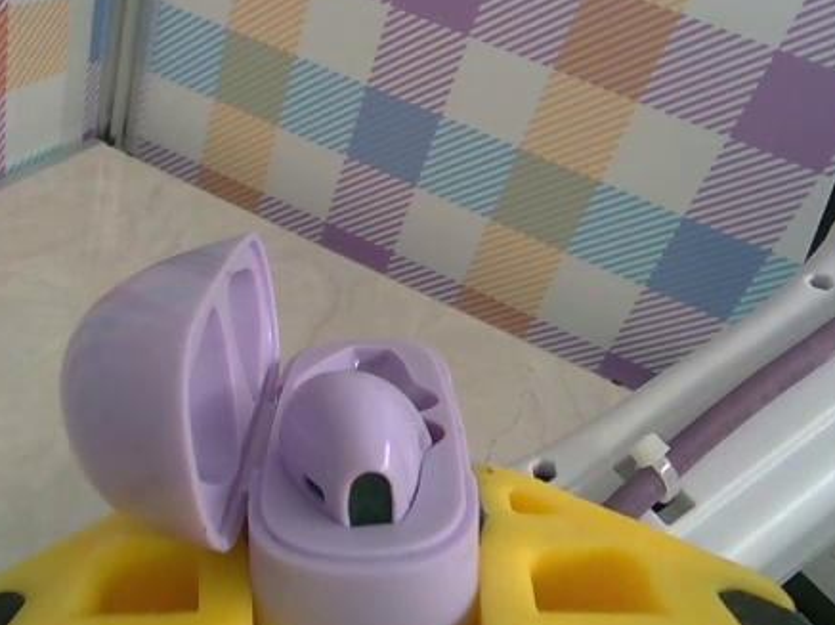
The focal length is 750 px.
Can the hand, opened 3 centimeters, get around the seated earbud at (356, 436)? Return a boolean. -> True
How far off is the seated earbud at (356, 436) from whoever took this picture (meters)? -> Approximately 0.061 meters.
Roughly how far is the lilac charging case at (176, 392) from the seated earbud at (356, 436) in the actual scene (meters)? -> Somewhere around 0.015 meters.
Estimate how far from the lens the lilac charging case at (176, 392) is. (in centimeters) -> Looks like 5.8 centimeters.
